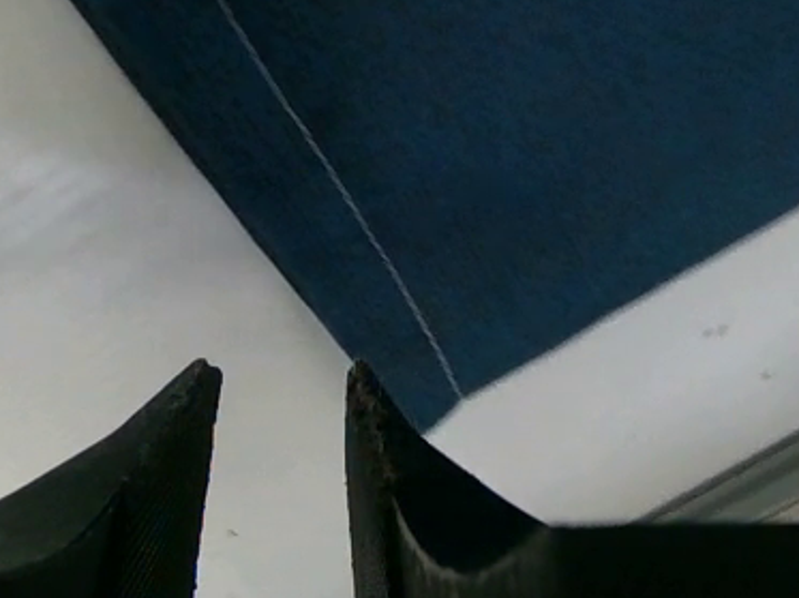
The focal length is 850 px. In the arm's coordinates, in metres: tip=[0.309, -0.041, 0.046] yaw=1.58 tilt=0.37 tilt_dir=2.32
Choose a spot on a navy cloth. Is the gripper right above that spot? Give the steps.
Navy cloth: at (581, 13)
Spot straight below the gripper: (228, 247)
Error right in the image ~ 0.072 m
Error up in the image ~ 0.045 m
Image right, in the arm's axes = (cos(yaw), sin(yaw)) = (cos(1.58), sin(1.58)) = (-0.009, 1.000)
Image up, in the arm's axes = (-sin(yaw), cos(yaw)) = (-1.000, -0.009)
Move = error right * image right + error up * image up = 0.072 * (-0.009, 1.000) + 0.045 * (-1.000, -0.009) = (-0.046, 0.072) m
New position = tip + move = (0.309, -0.041) + (-0.046, 0.072) = (0.263, 0.031) m
Length of the move = sqrt((-0.046)**2 + 0.072**2) = 0.085 m
Lined up (within 0.02 m)? 0.085 >= 0.02, so no
